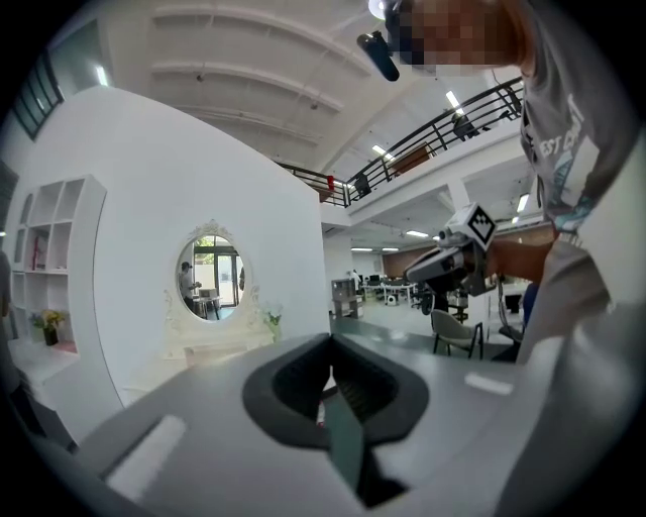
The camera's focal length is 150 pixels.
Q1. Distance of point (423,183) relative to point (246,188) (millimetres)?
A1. Around 2585 mm, point to point.

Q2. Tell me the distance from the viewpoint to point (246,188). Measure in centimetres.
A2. About 104.8 cm from the camera.

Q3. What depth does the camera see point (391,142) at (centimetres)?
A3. I'd say 408.7 cm.

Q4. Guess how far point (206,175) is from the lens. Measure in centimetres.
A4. About 87.9 cm from the camera.

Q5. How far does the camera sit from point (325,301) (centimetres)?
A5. The depth is 134.5 cm.

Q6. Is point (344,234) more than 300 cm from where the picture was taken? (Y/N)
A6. Y.

